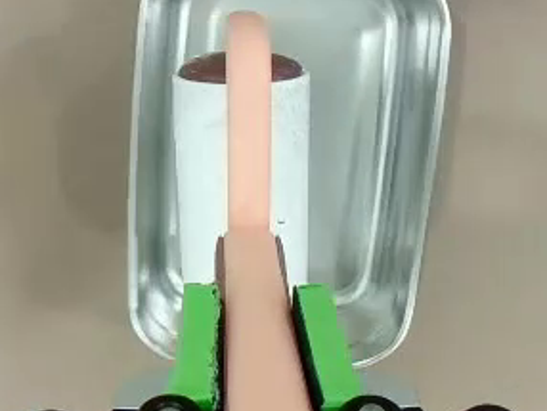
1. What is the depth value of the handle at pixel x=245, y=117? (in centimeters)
17.4 centimeters
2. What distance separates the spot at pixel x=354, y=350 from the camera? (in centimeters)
32.1 centimeters
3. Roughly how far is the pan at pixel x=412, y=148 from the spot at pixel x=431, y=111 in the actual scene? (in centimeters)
1.9 centimeters
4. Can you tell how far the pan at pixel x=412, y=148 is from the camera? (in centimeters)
29.6 centimeters
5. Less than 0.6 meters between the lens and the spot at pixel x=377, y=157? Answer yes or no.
yes
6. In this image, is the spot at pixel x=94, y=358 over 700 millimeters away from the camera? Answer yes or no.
no
